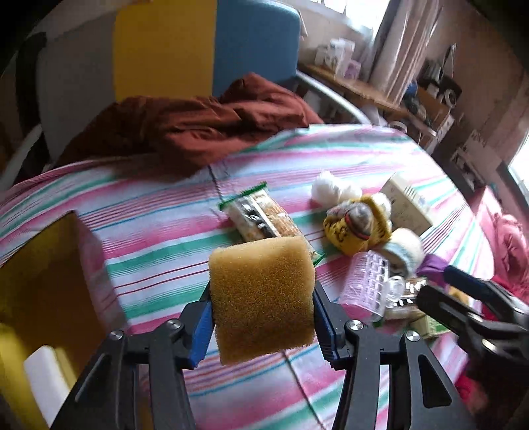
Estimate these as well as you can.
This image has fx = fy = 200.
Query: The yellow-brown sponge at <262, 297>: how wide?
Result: 5.0 cm
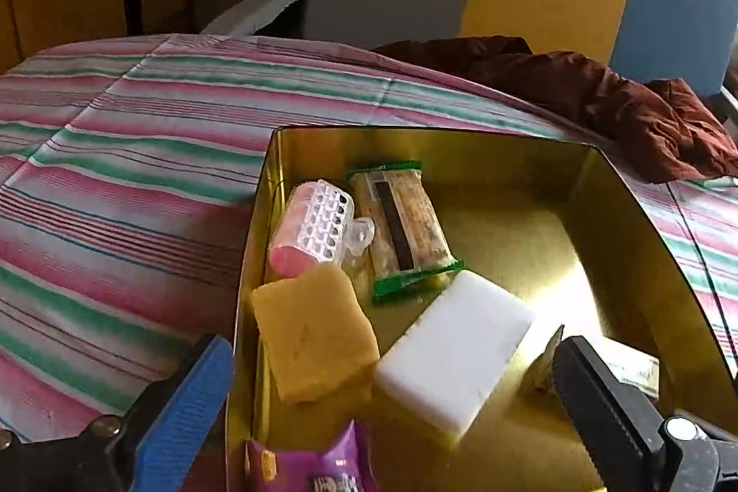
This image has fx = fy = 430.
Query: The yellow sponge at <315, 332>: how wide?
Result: 5.5 cm
